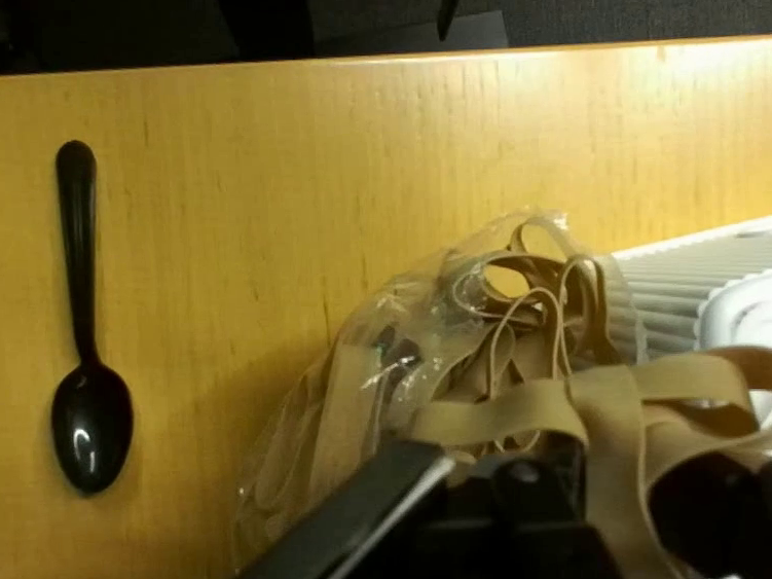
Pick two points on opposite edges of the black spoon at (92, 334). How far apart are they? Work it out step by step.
Actual size ≈ 15.8 cm
Edge pixels: (92, 152), (92, 494)
Size in pixels = 494 - 152 = 342 px
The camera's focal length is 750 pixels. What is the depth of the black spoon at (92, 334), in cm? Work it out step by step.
Depth = focal length * actual size / size in pixels = 750 * 15.8 / 342 = 34.6 cm
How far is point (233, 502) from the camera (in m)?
0.37
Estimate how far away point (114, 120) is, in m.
0.35
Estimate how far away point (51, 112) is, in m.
0.35
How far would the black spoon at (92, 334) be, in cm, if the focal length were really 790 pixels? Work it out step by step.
Depth = focal length * actual size / size in pixels = 790 * 15.8 / 342 = 36.5 cm
